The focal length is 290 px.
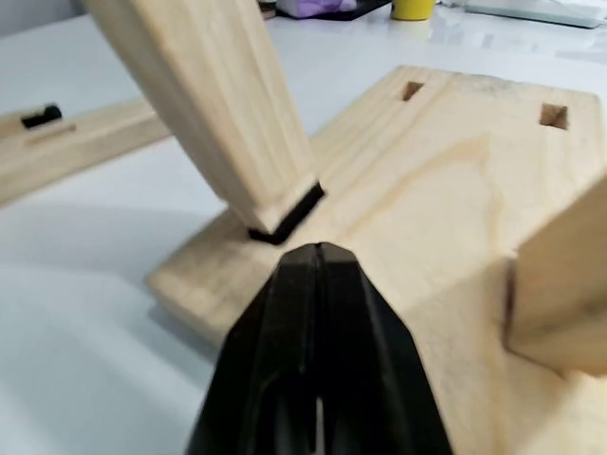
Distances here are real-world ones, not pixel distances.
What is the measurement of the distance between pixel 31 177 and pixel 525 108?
301mm

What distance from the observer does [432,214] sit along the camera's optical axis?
0.397 ft

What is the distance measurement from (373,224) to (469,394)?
2.60 inches

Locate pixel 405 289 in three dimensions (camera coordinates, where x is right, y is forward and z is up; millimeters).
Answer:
(34, 99, -16)

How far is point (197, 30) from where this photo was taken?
7.1 cm

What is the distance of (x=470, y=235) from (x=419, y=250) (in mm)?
22

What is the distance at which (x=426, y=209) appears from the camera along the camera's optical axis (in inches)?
4.86

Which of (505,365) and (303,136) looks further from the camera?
(303,136)

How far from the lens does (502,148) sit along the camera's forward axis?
149 millimetres

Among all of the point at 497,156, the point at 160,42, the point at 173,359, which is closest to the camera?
the point at 160,42

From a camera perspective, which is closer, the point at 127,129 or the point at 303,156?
the point at 303,156

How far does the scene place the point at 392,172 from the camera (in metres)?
0.142

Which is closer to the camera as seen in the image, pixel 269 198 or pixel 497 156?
pixel 269 198

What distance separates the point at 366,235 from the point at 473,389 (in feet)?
0.198

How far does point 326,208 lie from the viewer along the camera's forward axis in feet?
0.417

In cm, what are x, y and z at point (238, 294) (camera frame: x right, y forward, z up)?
(-2.4, 10.0, -1.8)

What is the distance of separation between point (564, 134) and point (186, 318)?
0.210 metres

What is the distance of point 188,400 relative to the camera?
90 mm

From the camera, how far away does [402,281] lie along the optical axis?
0.332ft

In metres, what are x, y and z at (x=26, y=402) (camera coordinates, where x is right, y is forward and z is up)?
(-0.091, 0.091, -0.052)

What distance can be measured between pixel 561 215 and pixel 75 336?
0.167 metres

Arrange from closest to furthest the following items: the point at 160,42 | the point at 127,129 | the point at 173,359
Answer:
the point at 160,42
the point at 173,359
the point at 127,129

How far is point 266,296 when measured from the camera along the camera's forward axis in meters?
0.071
